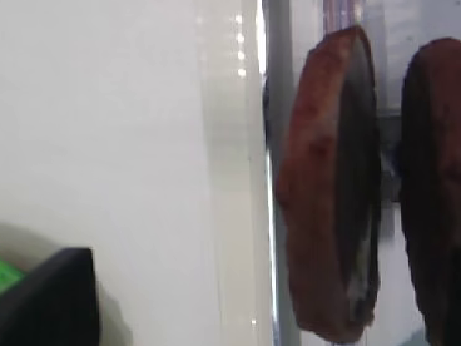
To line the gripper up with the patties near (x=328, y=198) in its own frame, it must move 1 cm up.
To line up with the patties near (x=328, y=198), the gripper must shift right.
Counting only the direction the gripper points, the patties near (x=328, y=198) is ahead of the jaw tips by 2 cm.
